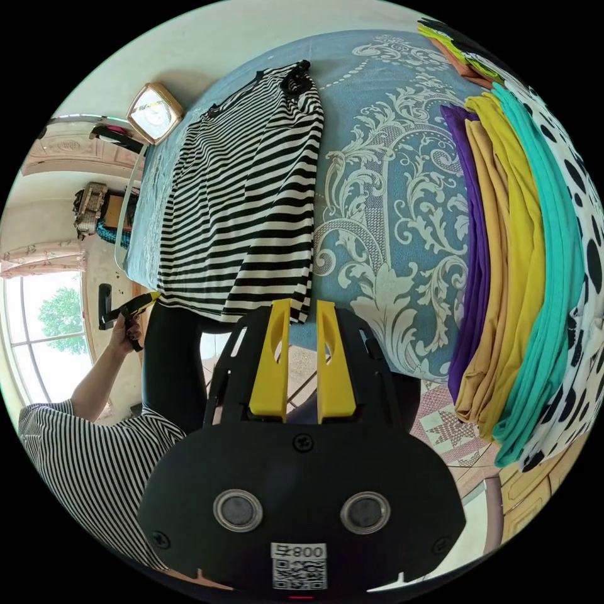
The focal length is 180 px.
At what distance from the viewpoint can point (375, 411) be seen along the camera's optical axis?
2.25 inches

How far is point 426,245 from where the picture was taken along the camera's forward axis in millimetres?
156

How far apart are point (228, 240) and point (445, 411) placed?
109.2 centimetres

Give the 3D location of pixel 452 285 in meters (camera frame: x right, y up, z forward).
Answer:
(0.157, 0.023, 0.146)

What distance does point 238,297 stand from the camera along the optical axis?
0.786 feet

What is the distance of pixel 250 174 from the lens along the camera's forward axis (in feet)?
0.80

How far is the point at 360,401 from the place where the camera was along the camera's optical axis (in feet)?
0.20

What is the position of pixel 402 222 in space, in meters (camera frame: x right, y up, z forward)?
(0.111, 0.095, 0.166)

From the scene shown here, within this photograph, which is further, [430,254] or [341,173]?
[341,173]

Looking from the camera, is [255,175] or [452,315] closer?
[452,315]

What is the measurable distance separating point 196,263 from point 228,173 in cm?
20.7

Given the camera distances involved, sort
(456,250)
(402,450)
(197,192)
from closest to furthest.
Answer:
(402,450) → (456,250) → (197,192)

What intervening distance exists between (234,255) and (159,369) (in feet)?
1.21

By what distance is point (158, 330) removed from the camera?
389 mm

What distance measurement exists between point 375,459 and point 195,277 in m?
0.42

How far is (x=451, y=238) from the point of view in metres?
0.14

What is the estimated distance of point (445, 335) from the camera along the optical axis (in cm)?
15.0

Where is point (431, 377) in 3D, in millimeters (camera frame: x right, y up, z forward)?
(153, -83, 167)

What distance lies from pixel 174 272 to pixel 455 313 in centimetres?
58.4

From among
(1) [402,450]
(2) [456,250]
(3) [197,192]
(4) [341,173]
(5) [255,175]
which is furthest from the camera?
(3) [197,192]

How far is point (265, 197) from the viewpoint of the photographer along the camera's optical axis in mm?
244

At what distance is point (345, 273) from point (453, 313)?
131 mm

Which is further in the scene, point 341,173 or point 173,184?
point 173,184
